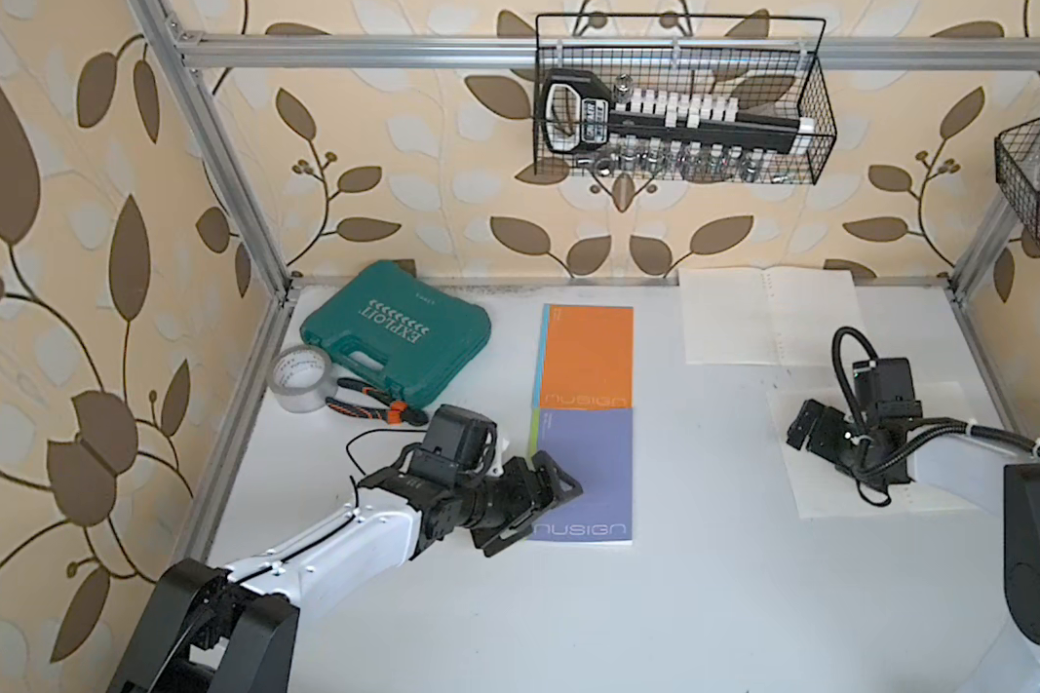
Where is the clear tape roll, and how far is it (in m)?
(303, 377), 1.103 m
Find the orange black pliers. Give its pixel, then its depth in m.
(393, 412), 1.051 m
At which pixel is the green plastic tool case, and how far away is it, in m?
(384, 327), 1.106 m
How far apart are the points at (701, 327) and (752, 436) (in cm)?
22.3
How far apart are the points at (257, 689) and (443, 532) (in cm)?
25.3
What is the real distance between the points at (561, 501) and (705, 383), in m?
0.39
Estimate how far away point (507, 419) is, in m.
1.05
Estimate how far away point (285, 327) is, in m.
1.19
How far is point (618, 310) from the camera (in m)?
1.19
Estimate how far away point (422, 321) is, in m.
1.12
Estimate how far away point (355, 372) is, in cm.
108.5
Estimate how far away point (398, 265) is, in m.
1.20
